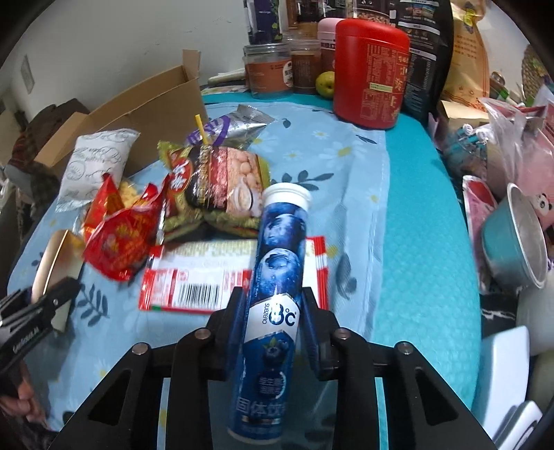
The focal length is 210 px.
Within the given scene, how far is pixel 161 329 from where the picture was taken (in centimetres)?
12.3

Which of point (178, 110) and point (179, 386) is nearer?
point (179, 386)

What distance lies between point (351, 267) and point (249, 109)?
0.533 ft

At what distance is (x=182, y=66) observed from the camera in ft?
1.002

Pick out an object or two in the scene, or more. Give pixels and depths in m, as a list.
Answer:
- flat red-edged packet [194,277]: 0.140 m
- blue tube [277,277]: 0.100 m

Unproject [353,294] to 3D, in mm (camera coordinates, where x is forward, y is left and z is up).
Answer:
(116, -47, -34)

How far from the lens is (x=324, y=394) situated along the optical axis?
0.089 meters

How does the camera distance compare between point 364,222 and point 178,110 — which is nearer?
point 364,222

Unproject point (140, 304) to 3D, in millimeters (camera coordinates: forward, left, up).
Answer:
(133, 101, -52)

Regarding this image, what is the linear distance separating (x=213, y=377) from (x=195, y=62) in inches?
12.15

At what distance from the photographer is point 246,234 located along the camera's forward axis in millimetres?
152

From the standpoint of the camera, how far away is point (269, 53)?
255 millimetres

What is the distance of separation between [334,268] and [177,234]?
0.346 feet

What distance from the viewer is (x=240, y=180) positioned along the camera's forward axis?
0.459 ft

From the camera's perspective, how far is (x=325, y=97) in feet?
1.021

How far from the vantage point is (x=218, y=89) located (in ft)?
1.376

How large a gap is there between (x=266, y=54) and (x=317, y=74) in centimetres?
10.8

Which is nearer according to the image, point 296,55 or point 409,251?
point 409,251
